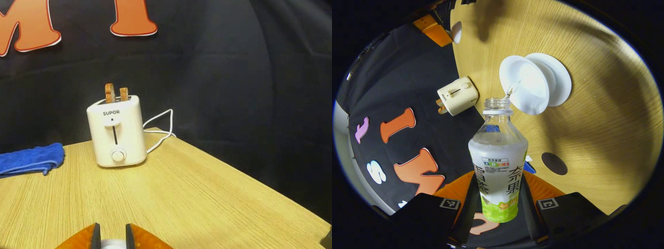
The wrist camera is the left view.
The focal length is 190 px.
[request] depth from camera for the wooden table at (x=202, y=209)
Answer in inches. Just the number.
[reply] 9.7
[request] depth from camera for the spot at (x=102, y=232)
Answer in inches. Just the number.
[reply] 8.0
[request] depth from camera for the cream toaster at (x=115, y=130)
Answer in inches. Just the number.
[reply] 15.4
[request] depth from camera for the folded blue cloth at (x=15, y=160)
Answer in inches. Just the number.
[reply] 16.2
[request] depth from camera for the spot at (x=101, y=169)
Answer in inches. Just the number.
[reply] 16.6
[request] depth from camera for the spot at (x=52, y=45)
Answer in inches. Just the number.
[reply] 18.5
